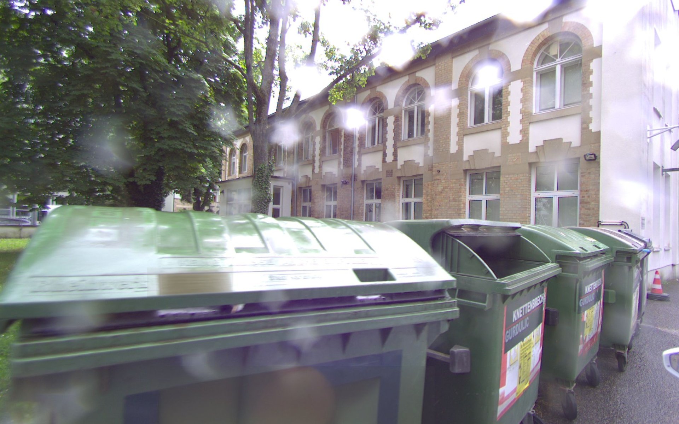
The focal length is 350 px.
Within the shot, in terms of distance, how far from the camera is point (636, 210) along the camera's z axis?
27.0 feet

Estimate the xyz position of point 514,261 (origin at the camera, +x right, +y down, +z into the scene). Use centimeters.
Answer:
(130, 34, 263)

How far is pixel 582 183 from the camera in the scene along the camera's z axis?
30.0ft

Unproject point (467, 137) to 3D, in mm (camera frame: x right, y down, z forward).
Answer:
(4201, -2497, 11697)

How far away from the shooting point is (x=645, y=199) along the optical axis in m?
9.09

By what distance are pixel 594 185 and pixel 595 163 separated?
54cm

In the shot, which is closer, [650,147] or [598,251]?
[598,251]

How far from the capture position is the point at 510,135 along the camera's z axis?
34.6 feet

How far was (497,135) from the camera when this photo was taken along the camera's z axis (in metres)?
10.9

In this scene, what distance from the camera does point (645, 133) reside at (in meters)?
9.01

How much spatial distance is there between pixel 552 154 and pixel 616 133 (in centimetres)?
146

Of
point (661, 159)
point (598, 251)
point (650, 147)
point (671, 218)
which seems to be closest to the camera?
point (598, 251)

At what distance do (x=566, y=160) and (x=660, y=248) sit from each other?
4.38 meters

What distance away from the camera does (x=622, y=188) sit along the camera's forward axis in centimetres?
838

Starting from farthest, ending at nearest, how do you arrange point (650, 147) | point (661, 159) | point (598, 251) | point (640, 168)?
point (661, 159) → point (650, 147) → point (640, 168) → point (598, 251)

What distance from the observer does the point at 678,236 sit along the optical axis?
13911mm

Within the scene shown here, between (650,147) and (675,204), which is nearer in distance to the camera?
(650,147)

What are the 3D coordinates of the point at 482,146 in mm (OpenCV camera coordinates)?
(4481, -2083, 11142)

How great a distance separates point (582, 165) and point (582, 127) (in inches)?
38.9

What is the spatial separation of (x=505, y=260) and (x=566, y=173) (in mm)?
9161

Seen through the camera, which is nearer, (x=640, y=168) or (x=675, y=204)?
(x=640, y=168)

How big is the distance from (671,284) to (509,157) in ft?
17.2

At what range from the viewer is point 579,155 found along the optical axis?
925 centimetres
